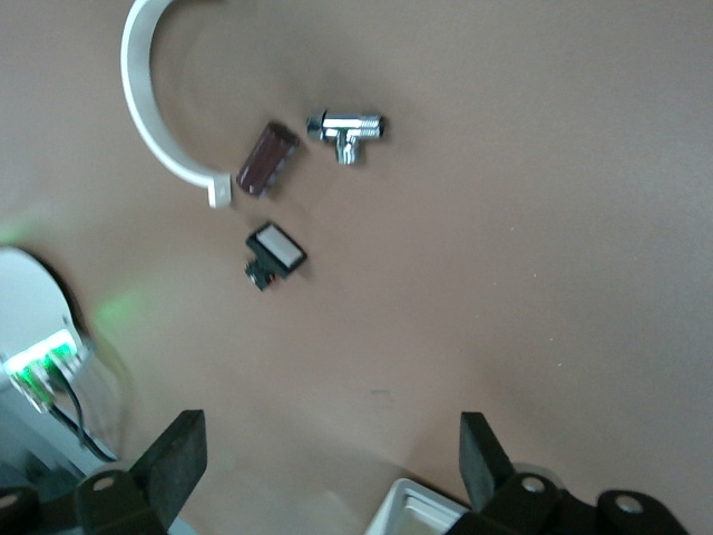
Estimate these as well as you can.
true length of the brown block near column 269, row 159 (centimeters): 6.5
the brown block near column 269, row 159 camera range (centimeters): 35.2
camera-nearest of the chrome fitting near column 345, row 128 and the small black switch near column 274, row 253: chrome fitting
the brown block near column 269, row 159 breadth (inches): 1.1
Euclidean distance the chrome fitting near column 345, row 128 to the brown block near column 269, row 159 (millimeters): 71
